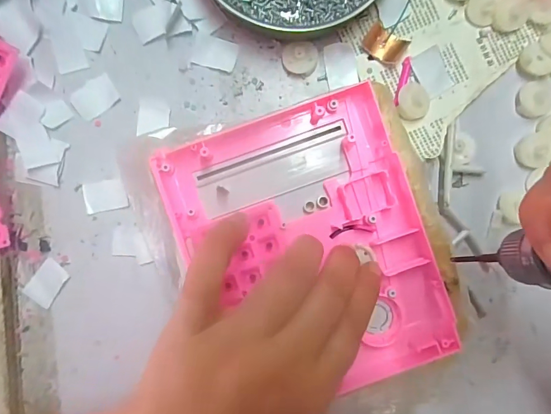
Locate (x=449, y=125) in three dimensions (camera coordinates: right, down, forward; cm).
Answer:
(11.6, -5.4, 25.1)

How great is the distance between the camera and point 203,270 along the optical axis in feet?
0.516

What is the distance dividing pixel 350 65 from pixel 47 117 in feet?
0.675

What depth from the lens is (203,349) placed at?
15.7 cm

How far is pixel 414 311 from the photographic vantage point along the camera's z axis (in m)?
0.228

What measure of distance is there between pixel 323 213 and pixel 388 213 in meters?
0.038

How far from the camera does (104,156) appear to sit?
0.838 feet

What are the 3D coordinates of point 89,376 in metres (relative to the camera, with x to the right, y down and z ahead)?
(-0.126, 0.115, 0.255)

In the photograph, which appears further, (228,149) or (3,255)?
(3,255)

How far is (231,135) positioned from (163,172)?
0.044 meters

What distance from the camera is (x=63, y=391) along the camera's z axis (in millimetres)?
255

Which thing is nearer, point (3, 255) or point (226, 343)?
point (226, 343)

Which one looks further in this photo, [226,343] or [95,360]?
[95,360]

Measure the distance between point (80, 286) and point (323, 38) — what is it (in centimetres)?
23.6

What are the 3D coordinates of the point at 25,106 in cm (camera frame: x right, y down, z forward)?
(-16.5, -6.6, 25.0)

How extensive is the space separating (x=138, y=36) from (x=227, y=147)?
0.348ft

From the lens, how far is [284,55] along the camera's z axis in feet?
0.828

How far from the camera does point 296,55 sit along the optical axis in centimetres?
24.8

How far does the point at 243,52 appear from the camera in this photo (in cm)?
25.6

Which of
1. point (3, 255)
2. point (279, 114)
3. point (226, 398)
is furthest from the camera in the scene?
point (3, 255)

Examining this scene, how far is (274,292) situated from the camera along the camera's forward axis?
0.164 m

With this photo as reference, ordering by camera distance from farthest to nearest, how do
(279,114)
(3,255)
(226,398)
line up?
(3,255) → (279,114) → (226,398)

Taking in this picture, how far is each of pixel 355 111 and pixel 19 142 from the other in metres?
0.219
